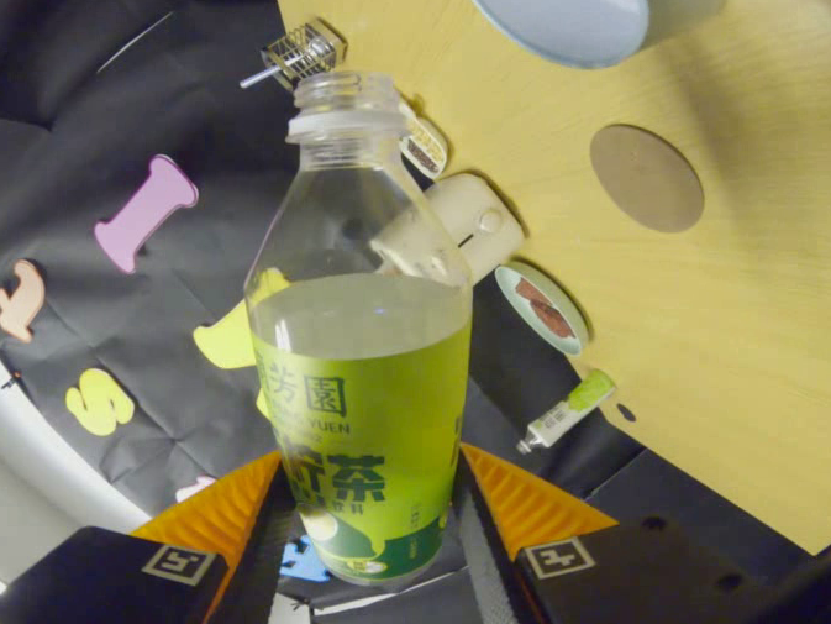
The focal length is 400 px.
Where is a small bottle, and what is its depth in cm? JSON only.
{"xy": [359, 289], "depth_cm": 8.7}
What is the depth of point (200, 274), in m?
0.826
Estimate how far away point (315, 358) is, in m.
0.087
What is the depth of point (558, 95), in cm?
27.4
